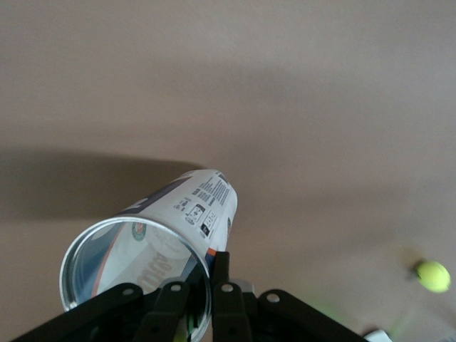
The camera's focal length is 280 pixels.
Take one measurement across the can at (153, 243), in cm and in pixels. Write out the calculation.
Real size ~ 6.6 cm
Edge pixels: (89, 228), (214, 258)
Size in pixels = sqrt((214 - 89)**2 + (258 - 228)**2) = 129 px
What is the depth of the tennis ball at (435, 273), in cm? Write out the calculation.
Real size ~ 6.7 cm
Edge pixels: (423, 286), (443, 266)
Size in pixels = sqrt((443 - 423)**2 + (286 - 266)**2) = 28 px
Depth = focal length * real size / size in pixels = 280 * 6.7 / 28 = 67.0 cm
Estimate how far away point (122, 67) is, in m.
0.261
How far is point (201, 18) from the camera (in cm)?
27.2
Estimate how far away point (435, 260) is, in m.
0.730
